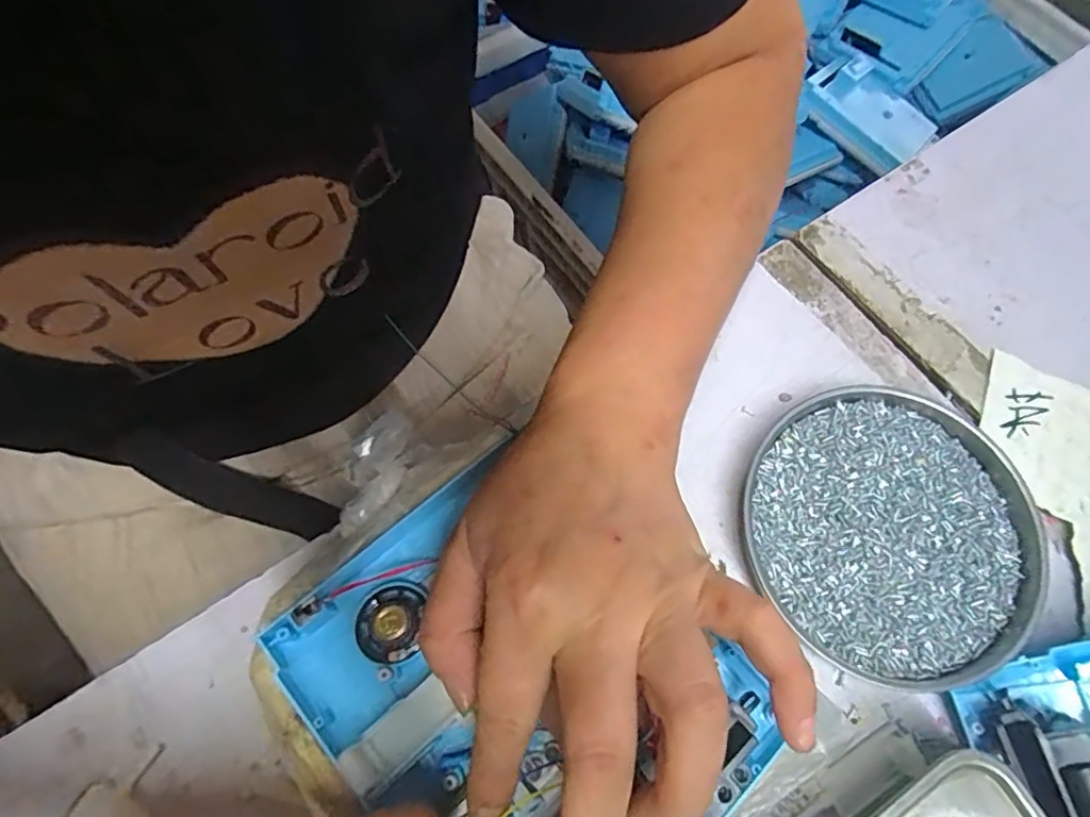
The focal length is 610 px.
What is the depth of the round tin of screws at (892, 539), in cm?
29.0
